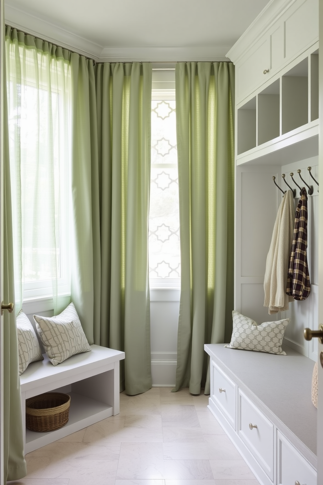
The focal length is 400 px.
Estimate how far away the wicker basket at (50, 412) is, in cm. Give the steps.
Edges: (25, 412), (69, 412)
Actual span ≈ 27.4 cm
Span in pixels = 69 − 25 = 44 px
Distance = focal length × actual span / span in pixels = 400 × 27.4 / 44 = 249.1 cm
